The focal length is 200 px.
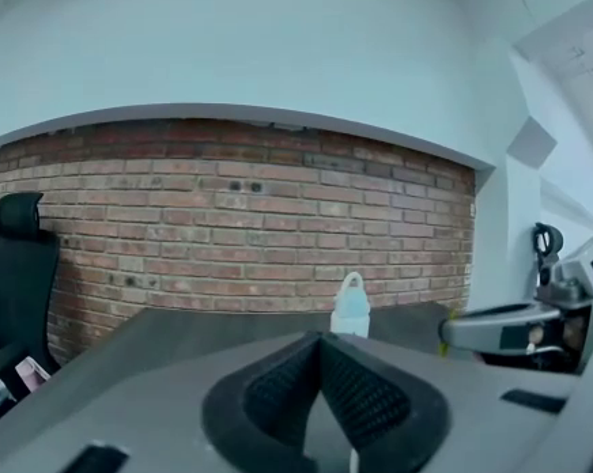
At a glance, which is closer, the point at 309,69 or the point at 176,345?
the point at 176,345

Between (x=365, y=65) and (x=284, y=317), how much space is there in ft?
3.133

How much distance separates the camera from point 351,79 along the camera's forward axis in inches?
23.01

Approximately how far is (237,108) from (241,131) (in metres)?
0.122

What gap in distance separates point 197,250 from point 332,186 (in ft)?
1.736

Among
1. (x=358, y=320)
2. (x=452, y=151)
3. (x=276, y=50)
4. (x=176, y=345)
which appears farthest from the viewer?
(x=452, y=151)

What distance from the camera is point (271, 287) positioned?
0.718m

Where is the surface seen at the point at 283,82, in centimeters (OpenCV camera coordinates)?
(-5.2, -48.9, 56.0)

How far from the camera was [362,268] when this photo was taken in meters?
0.758

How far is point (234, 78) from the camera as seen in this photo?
0.542m

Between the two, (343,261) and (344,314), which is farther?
(343,261)

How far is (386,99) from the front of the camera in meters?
0.603

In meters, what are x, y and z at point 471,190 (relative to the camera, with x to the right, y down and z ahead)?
(0.896, -0.236, 0.823)

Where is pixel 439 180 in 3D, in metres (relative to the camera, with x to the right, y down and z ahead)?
(0.660, -0.264, 0.794)

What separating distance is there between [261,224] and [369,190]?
427 mm

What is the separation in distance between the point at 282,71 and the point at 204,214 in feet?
1.772

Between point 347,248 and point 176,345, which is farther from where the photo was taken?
point 347,248

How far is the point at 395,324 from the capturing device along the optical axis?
0.611 metres

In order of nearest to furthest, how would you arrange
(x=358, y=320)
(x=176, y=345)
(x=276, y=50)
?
1. (x=358, y=320)
2. (x=176, y=345)
3. (x=276, y=50)

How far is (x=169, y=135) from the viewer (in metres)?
0.657

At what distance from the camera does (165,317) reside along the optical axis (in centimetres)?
60.4

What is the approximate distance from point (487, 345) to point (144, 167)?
948 millimetres

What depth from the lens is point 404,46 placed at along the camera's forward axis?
0.604 meters
